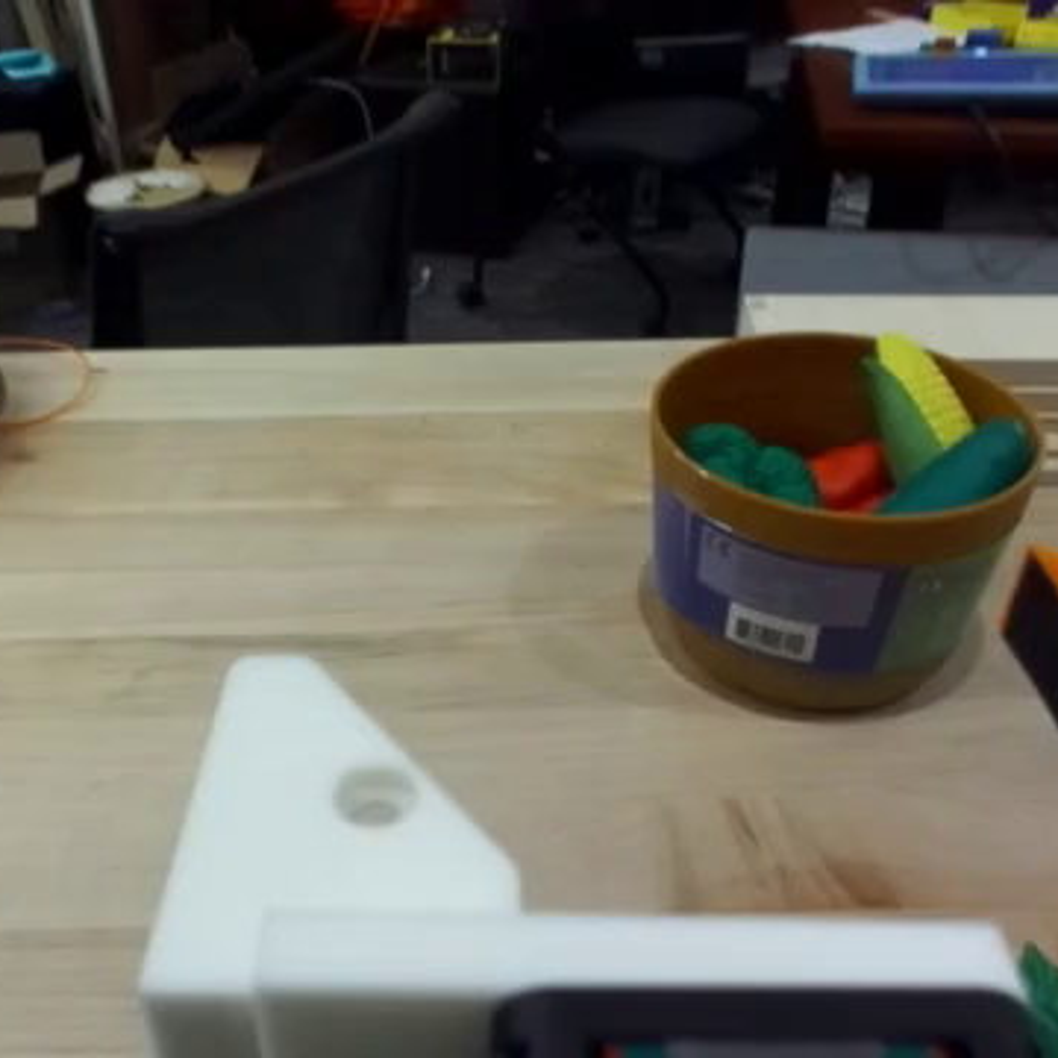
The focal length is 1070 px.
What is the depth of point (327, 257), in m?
1.072
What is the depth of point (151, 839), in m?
0.361
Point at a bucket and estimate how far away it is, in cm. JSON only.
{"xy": [818, 601], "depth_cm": 36.2}
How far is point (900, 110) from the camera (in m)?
1.434
